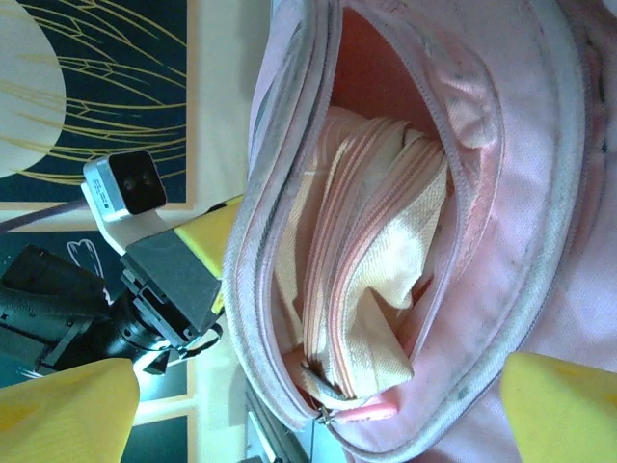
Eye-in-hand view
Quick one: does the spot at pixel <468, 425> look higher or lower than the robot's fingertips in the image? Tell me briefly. The spot at pixel <468, 425> is lower in the image.
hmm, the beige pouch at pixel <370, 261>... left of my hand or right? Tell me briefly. Right for the beige pouch at pixel <370, 261>.
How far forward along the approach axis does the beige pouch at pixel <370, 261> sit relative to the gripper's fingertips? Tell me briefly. 4.3 cm along the approach axis.
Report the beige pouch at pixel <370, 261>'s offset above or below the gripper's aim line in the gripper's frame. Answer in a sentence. The beige pouch at pixel <370, 261> is 0.7 cm up.
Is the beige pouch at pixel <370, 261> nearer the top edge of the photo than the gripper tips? Yes.
